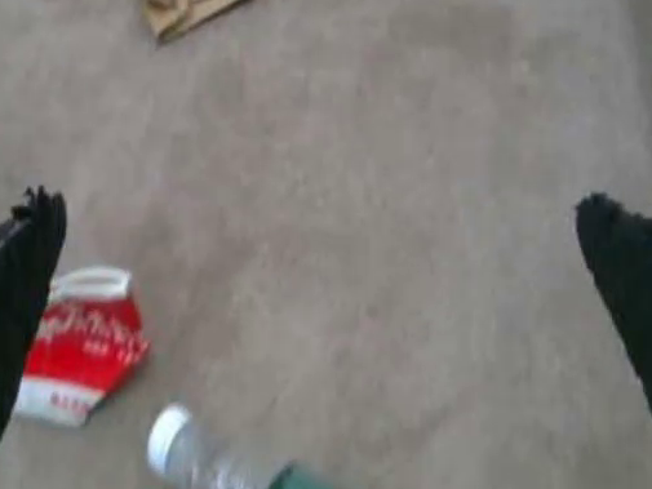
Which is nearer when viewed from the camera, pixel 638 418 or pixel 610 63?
pixel 638 418

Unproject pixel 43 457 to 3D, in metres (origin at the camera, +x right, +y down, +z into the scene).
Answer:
(-0.195, 0.110, 0.420)

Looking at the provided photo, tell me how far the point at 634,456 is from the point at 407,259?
0.167m

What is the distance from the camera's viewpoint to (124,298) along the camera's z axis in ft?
1.226

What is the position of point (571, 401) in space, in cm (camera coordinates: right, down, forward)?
(14.5, 7.0, 39.0)

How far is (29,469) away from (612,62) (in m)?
0.506

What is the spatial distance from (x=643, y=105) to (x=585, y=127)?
4.6cm

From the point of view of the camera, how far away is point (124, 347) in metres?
0.421

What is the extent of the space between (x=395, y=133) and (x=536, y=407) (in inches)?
8.25

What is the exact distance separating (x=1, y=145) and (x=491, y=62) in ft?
1.557

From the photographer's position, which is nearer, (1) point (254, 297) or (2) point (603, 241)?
(2) point (603, 241)

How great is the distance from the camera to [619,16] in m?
0.561

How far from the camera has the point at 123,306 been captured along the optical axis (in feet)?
1.287

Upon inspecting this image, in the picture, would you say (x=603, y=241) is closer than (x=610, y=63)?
Yes

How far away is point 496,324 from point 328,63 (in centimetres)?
25.9

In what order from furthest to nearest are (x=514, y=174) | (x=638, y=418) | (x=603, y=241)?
(x=514, y=174) → (x=638, y=418) → (x=603, y=241)

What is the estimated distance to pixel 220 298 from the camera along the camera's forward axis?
0.468 metres

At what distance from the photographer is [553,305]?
0.425 metres

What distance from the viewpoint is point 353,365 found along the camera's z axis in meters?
0.424

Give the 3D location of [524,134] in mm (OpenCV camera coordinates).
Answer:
(154, -65, 506)

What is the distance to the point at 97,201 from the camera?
0.542m

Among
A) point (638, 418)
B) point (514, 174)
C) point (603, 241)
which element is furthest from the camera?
point (514, 174)

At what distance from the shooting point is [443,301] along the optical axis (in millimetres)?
440
